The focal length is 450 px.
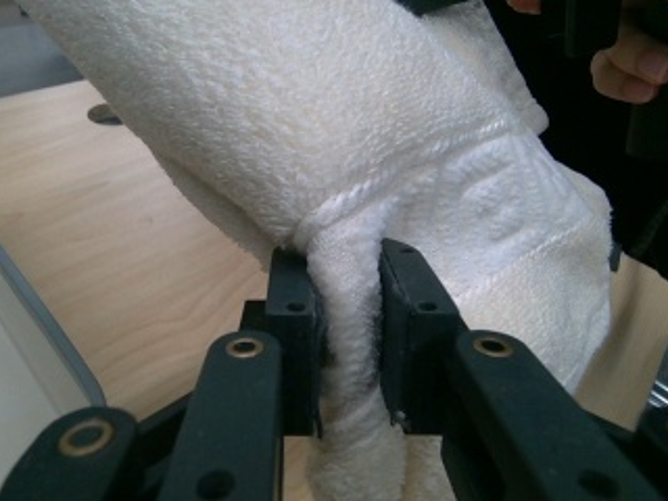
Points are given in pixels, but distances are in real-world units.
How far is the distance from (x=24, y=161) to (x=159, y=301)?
0.20 m

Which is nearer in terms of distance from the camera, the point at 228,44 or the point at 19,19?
the point at 228,44

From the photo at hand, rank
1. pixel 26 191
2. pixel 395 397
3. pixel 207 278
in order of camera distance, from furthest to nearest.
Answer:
pixel 26 191
pixel 207 278
pixel 395 397

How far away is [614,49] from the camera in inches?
7.84

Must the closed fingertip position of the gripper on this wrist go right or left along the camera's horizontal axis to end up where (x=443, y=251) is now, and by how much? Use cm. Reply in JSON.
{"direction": "right", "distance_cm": 2.8}

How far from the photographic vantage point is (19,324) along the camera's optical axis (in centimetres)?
21.1

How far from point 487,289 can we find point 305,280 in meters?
0.06

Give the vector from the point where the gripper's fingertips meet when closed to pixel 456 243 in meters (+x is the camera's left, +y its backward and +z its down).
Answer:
(-0.032, -0.008, -0.009)

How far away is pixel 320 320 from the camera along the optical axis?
9.0cm

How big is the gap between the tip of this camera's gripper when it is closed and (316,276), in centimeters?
2.2

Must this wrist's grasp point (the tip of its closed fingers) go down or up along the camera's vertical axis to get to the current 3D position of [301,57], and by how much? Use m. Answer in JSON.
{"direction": "up", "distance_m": 0.048}

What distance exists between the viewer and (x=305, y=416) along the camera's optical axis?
3.20 inches

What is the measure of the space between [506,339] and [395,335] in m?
0.02

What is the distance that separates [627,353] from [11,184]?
1.623ft

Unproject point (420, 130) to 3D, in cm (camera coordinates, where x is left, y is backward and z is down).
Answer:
(-2.1, -11.5, -3.0)

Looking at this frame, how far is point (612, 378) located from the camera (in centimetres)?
32.9

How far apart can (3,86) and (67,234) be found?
1587 mm

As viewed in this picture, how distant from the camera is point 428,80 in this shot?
4.77 inches

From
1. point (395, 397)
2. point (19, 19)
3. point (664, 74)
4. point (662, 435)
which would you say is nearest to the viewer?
point (662, 435)

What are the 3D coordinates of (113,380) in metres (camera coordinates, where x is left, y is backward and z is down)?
(0.127, -0.250, 0.075)

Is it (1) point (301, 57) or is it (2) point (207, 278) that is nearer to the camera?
(1) point (301, 57)

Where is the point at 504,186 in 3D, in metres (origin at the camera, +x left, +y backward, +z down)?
(-0.048, -0.134, -0.018)

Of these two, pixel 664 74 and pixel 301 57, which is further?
pixel 664 74

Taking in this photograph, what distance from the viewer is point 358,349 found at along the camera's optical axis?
0.300 feet

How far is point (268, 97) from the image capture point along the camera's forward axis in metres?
0.09

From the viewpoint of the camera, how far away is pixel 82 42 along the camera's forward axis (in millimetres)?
102

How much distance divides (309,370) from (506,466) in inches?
1.37
